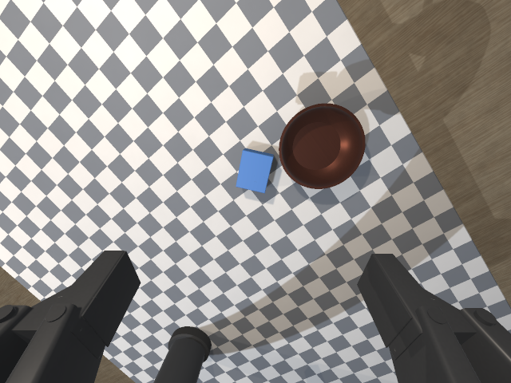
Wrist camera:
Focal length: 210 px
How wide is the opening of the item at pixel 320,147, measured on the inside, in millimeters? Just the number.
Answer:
104
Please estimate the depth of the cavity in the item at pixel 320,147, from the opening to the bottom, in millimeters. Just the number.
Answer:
32
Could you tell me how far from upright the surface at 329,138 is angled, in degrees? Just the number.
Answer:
90
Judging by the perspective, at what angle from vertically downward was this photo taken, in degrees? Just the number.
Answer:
18
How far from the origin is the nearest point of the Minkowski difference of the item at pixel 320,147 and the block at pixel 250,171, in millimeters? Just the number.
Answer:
9
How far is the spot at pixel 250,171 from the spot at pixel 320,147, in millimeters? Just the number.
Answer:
109
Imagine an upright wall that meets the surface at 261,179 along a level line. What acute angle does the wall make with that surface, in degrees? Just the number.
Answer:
90
